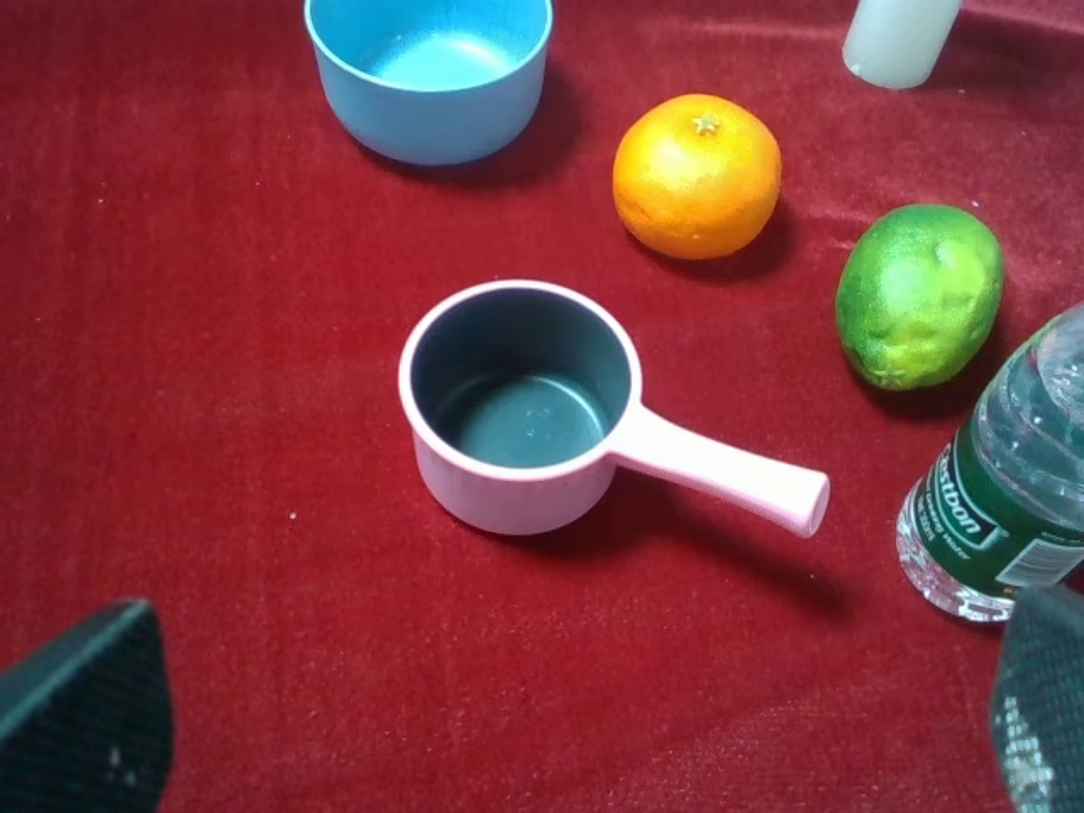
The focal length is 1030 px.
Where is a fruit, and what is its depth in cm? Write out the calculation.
Position in the image: (698, 175)
Opposite edges: (612, 176), (781, 176)
Span in pixels = 781 − 612 = 169 px
Actual span ≈ 7.5 cm
Distance = focal length × actual span ÷ span in pixels = 1030 × 7.5 ÷ 169 = 45.7 cm
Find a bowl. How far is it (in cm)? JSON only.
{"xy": [429, 70], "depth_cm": 54.4}
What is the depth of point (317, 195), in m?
0.495
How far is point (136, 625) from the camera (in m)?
0.107
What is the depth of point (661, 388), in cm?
44.5
